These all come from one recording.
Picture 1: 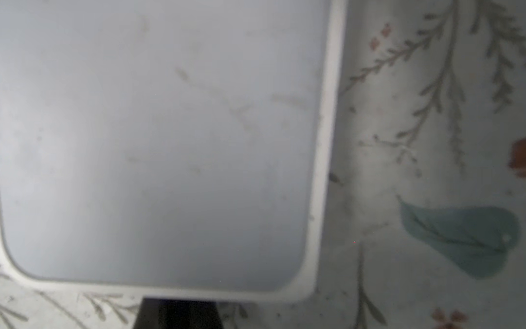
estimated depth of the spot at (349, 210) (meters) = 0.100
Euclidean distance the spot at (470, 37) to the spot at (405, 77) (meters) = 0.016
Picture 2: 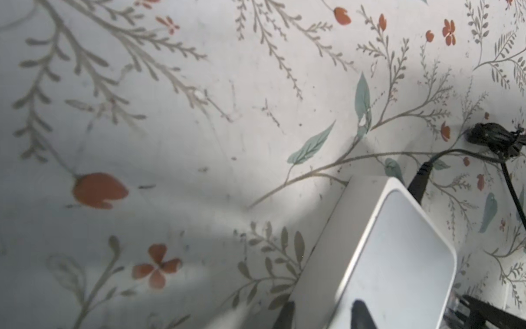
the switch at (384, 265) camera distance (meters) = 0.110
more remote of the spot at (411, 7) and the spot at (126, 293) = spot at (411, 7)
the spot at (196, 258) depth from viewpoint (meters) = 0.102
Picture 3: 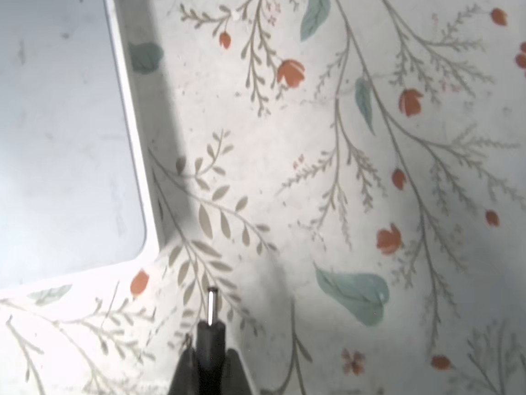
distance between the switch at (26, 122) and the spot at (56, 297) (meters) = 0.064
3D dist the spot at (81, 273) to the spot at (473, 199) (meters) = 0.161
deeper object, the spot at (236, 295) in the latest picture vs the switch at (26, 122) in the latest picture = spot at (236, 295) in the latest picture
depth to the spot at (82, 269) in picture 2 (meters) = 0.090
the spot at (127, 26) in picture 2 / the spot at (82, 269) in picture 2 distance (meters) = 0.064
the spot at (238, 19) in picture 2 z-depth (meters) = 0.106
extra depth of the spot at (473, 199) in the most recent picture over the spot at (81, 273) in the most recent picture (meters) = 0.057
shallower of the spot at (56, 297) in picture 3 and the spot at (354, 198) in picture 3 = spot at (56, 297) in picture 3
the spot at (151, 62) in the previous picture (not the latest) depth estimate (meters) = 0.095
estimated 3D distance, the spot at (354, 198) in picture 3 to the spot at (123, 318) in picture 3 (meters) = 0.105
